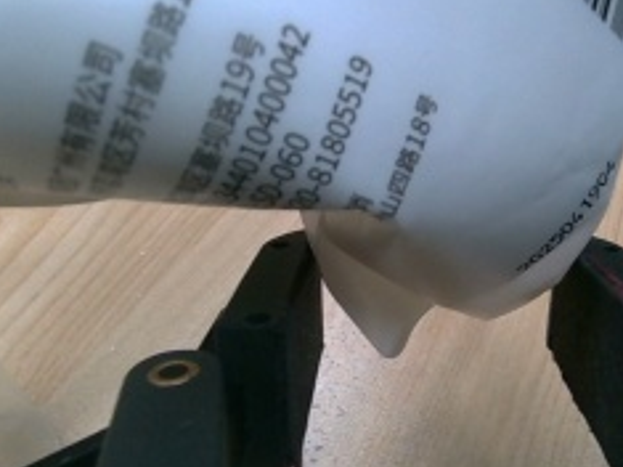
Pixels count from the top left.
What distance separates the spot at pixel x=157, y=367 from the camera? -> 71 mm.
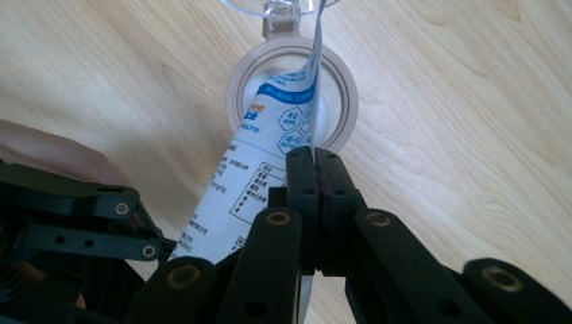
What distance separates the spot at pixel x=370, y=139 from the camera? -> 272 mm.
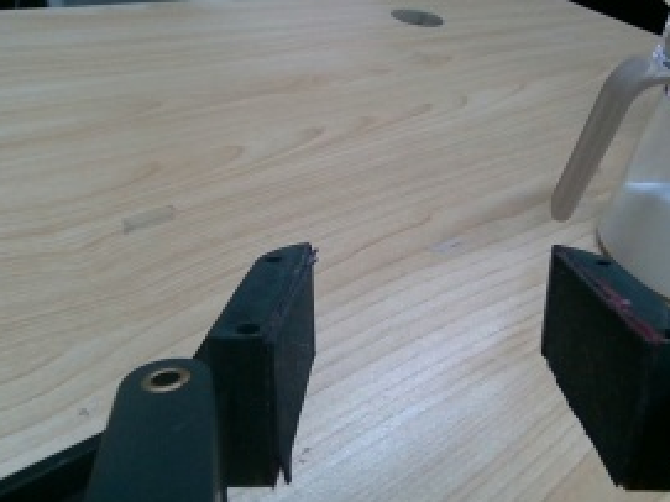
What distance separates the spot at pixel x=661, y=443 from the camera? -> 69 mm.
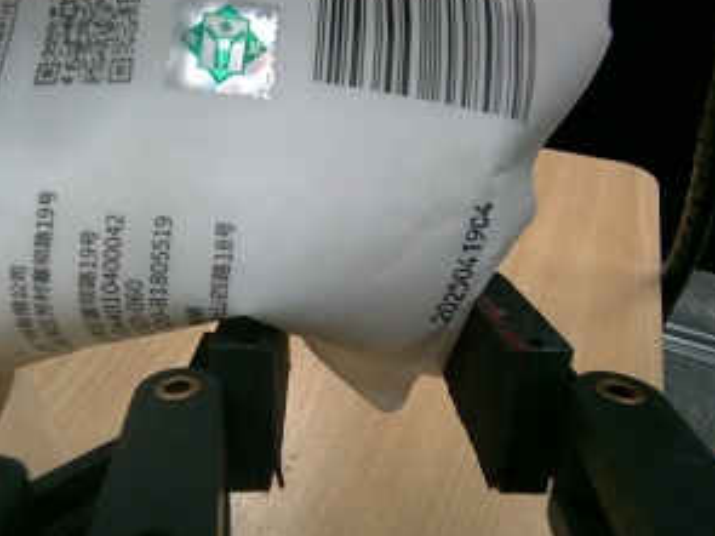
What distance separates the spot at pixel x=139, y=185 from the camera? -> 84 mm.
